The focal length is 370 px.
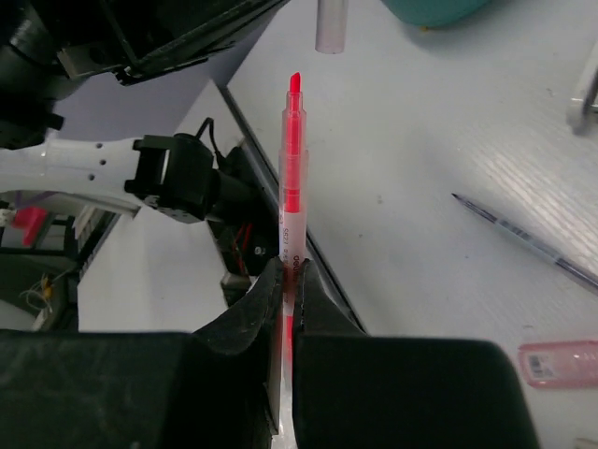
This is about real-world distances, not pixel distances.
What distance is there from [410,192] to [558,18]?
176mm

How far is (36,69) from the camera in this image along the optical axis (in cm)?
18.4

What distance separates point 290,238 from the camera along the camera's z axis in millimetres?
133

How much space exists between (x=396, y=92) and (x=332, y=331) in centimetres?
34.8

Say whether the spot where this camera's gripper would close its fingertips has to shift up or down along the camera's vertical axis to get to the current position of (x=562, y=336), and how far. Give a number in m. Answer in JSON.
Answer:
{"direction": "down", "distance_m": 0.055}

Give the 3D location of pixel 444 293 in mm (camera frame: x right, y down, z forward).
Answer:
(110, 57, 293)

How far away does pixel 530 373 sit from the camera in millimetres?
236

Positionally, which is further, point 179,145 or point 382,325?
point 179,145

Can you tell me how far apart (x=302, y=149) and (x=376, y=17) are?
37.7 cm

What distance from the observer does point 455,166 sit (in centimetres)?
31.3

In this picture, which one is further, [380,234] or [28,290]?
[28,290]

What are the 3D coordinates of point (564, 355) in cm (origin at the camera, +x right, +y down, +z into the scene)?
(16.1, 8.4, 22.6)

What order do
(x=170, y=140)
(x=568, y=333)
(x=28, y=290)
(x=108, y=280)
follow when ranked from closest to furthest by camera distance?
1. (x=568, y=333)
2. (x=170, y=140)
3. (x=108, y=280)
4. (x=28, y=290)

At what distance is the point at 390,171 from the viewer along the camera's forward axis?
14.09 inches

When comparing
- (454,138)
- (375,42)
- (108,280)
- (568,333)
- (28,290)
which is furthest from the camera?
(28,290)

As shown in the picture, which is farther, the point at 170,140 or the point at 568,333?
the point at 170,140

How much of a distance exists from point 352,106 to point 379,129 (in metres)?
0.05

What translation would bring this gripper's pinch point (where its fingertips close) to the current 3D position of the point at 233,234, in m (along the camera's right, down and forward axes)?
(-0.092, -0.003, 0.337)

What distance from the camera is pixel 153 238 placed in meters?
0.66

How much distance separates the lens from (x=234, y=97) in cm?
59.7

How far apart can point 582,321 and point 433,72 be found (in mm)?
246

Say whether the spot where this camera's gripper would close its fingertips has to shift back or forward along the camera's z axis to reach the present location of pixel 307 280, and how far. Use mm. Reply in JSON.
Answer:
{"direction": "back", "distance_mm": 33}

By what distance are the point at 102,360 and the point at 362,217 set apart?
13.50 inches

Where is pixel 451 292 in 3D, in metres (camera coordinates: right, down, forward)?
(0.115, 0.056, 0.290)

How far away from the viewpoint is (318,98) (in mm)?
457

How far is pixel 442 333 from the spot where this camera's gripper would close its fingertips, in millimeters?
190

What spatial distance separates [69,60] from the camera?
0.13 m
